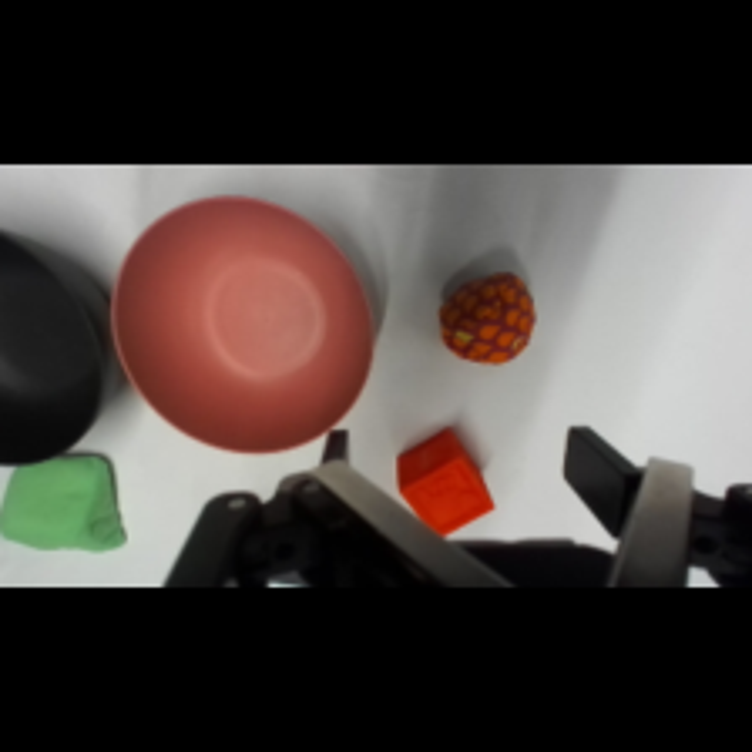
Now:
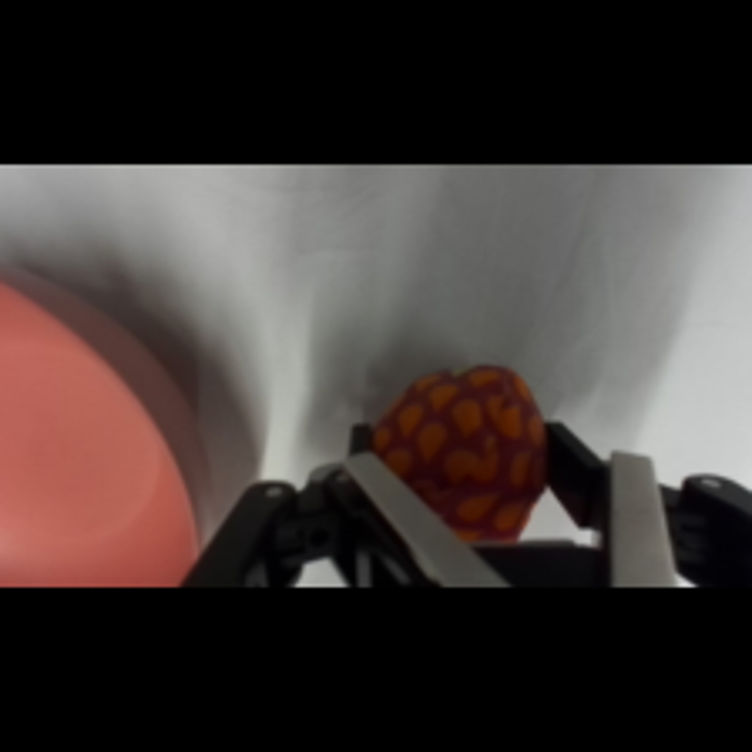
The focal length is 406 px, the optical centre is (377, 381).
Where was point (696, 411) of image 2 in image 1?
[618, 305]
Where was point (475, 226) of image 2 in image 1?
[500, 200]
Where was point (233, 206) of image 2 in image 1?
[376, 188]
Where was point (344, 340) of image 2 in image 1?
[428, 261]
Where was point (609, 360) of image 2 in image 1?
[570, 275]
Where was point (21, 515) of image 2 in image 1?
[252, 353]
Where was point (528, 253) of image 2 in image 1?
[528, 215]
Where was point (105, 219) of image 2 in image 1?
[312, 195]
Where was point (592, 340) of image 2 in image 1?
[561, 263]
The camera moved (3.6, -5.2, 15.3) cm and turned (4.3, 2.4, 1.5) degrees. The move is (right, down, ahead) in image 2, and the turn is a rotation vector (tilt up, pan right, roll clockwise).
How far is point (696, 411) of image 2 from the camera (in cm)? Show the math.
Match in image 1: (618, 305)
Lens distortion: small
With the camera's turn undone = (618, 305) rotated by (-4.3, -2.4, -1.5) degrees = (591, 332)
Shift in x = 591 - 696 = -105 px
Pixels from centre = 591 - 377 = 214 px
Depth = (focal length * move right - pixels from centre * move ahead) / shift = (406 * 3.6 - 214 * 15.3) / (-105) = (1461.6 - 3274.2) / (-105) = -1812.6 / (-105) = 17.3 cm
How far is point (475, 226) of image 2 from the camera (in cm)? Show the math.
Match in image 1: (500, 200)
Lens distortion: small
With the camera's turn undone = (500, 200) rotated by (-4.3, -2.4, -1.5) degrees = (474, 234)
Shift in y = 234 - 226 = 8 px, too small to triangulate
Estimated depth ≈ 15.3 cm
